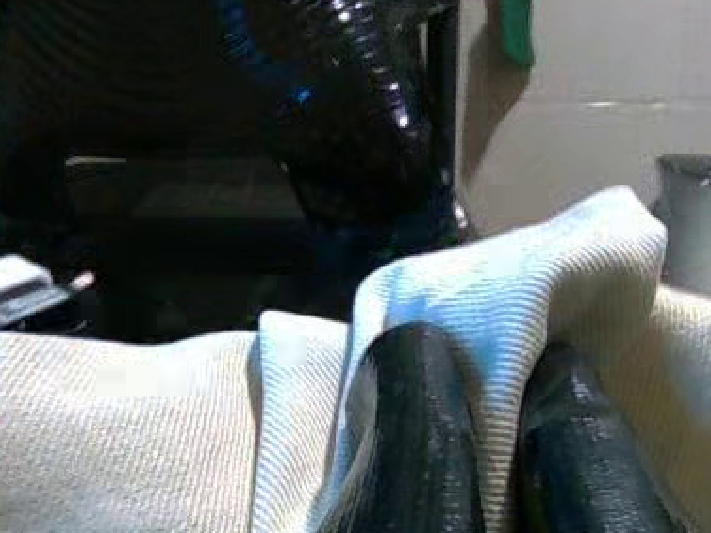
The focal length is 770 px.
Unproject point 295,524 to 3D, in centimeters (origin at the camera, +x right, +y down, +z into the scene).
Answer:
(-0.8, 3.4, 9.9)

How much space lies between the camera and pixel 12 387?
0.11 meters

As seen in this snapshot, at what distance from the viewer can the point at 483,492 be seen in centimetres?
7.3

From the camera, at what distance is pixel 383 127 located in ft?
2.25

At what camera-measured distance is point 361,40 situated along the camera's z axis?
0.68 meters

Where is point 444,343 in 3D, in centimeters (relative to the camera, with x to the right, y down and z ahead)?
(1.1, 0.9, 9.0)

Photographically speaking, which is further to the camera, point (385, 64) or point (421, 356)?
point (385, 64)

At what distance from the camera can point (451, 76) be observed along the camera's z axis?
72.6cm

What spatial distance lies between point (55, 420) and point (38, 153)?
732 mm

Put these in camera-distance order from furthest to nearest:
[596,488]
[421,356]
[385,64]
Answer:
[385,64] → [421,356] → [596,488]

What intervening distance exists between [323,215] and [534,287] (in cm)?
65.2

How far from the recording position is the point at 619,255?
0.325 feet

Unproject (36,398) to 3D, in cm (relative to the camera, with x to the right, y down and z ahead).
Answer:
(-4.4, 1.8, 10.9)

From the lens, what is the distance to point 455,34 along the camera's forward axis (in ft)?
2.39

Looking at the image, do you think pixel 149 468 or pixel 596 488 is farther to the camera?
pixel 149 468

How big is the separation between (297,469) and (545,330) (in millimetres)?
40

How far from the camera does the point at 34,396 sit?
10.9cm

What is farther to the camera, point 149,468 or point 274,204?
point 274,204

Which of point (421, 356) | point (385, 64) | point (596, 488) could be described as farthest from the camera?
point (385, 64)

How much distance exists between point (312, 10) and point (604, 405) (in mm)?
656

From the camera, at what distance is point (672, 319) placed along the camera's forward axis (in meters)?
0.10

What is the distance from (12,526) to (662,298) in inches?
3.68
